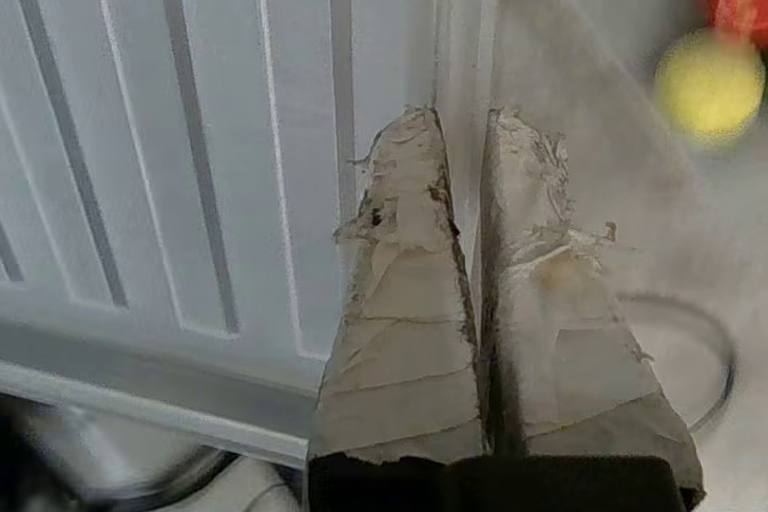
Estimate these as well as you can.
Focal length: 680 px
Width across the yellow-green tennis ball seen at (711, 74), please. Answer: 6.4 cm.
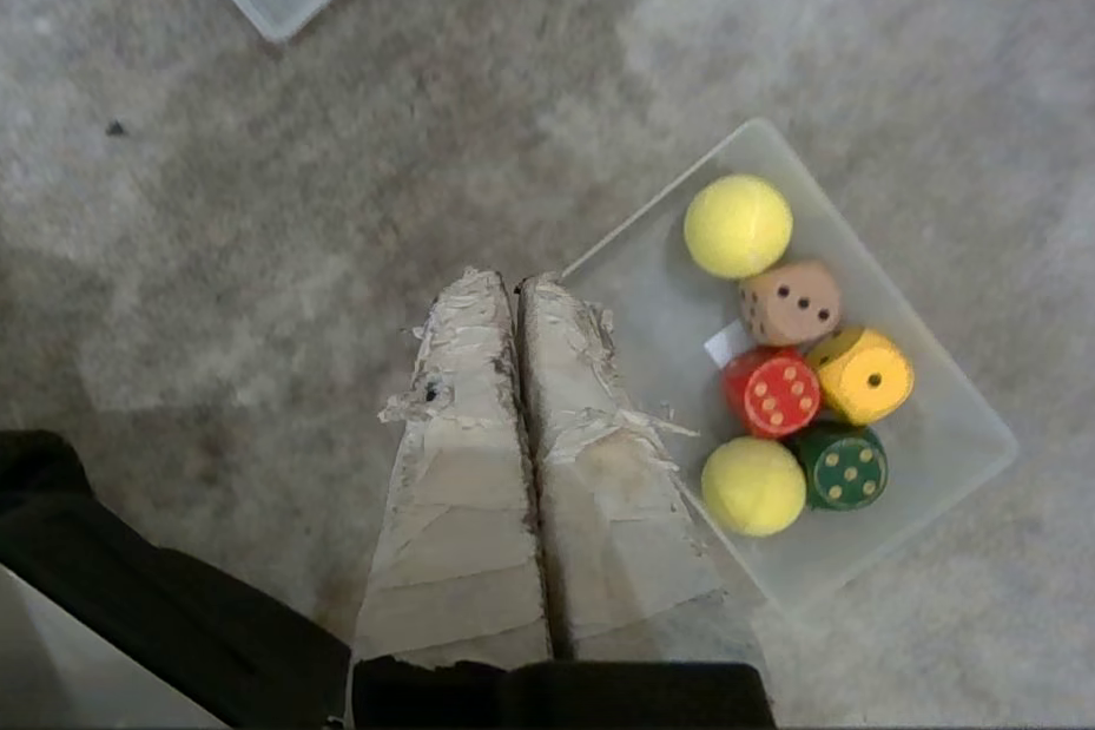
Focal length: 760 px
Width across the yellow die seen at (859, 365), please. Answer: 5.4 cm.
